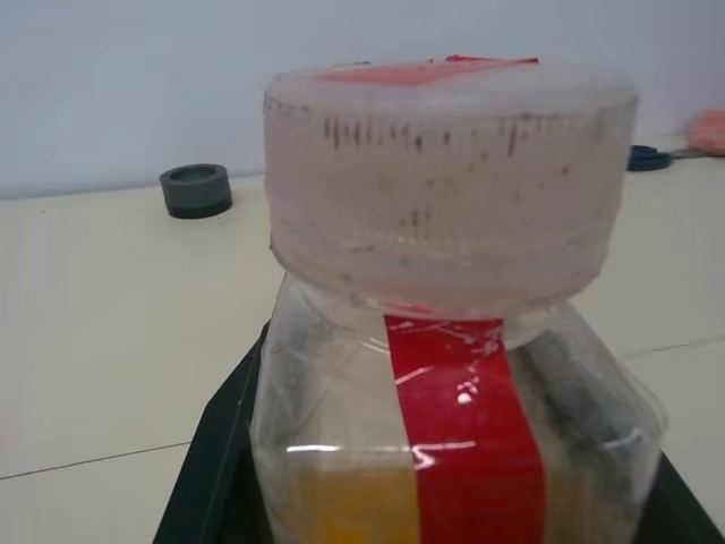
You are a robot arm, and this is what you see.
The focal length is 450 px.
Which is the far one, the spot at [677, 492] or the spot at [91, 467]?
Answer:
the spot at [91, 467]
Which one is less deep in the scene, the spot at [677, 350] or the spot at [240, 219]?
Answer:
the spot at [677, 350]
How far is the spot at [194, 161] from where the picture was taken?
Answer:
44.6 cm
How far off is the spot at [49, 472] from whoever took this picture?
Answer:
17.0 cm
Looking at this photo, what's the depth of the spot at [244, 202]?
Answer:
40.2 cm
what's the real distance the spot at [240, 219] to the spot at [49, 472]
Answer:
23.8 cm
